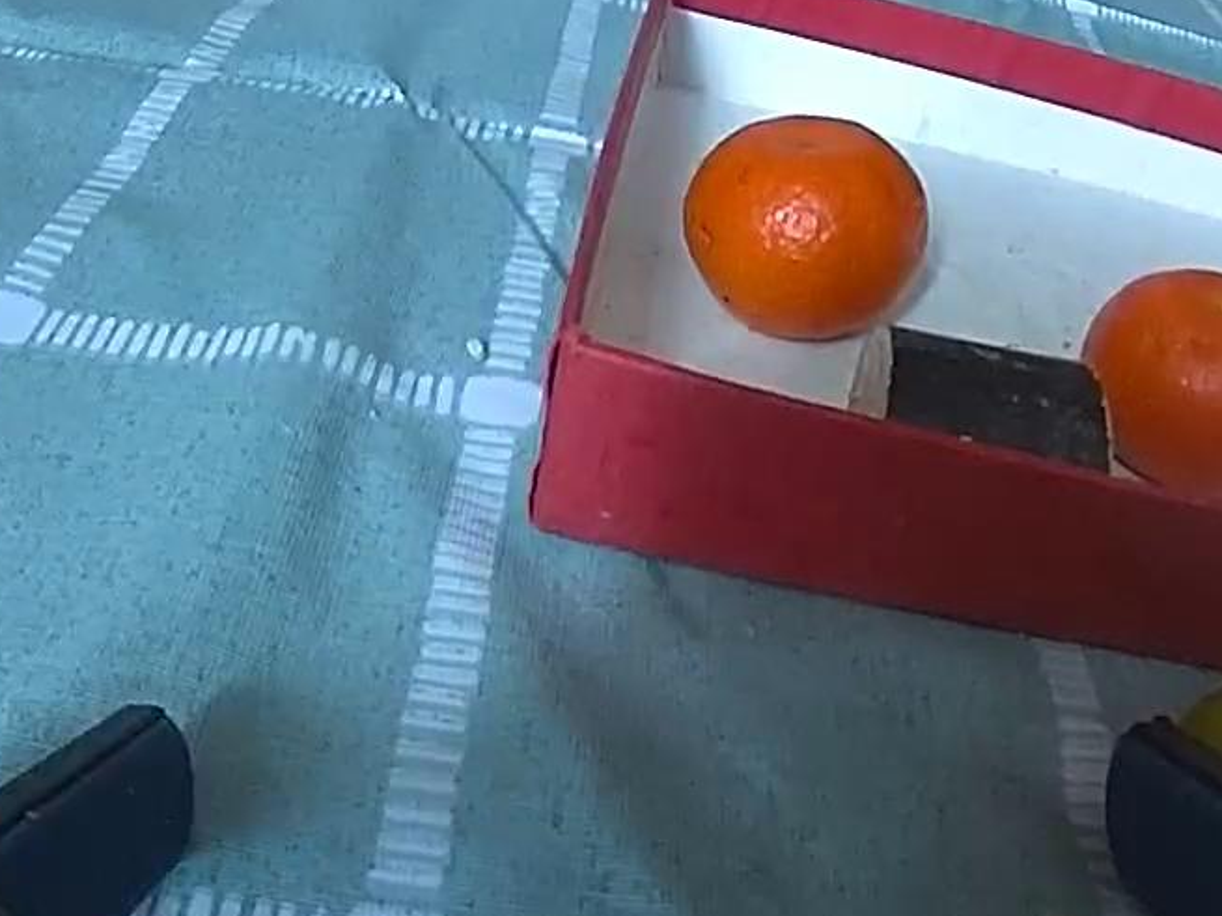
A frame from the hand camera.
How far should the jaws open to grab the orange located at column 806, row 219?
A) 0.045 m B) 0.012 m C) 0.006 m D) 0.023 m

A)

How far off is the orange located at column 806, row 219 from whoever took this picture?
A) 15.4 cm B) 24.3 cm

B)

